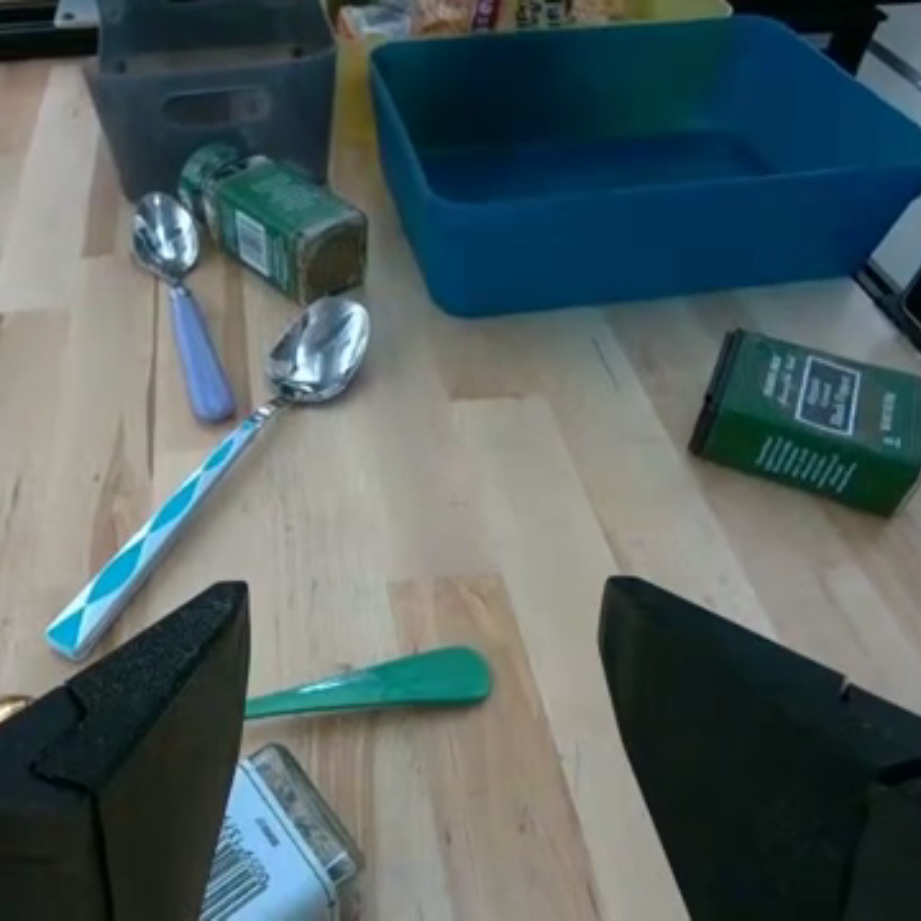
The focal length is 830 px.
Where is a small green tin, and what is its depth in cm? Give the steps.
Position in the image: (814, 420)
Edge pixels: (799, 486), (840, 360)
Apparent span = sqrt((840 - 799)^2 + (486 - 360)^2) = 133 px
True span: about 5.4 cm
Depth = focal length * true span / apparent span = 830 * 5.4 / 133 = 33.7 cm
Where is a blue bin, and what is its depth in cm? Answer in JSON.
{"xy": [628, 162], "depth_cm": 51.5}
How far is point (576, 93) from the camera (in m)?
0.508
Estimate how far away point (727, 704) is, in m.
0.077
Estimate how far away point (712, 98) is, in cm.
52.5
